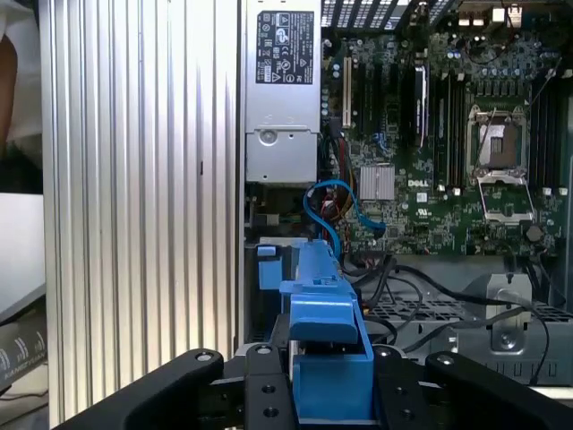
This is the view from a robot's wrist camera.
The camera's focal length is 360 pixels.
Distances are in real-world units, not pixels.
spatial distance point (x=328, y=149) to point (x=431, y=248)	19.0 cm
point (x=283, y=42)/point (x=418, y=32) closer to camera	point (x=283, y=42)
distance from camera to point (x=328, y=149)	43.2 cm
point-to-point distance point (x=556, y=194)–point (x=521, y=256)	9.0 cm
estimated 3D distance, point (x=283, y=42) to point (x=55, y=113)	35.7 cm
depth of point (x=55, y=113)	48.0 cm
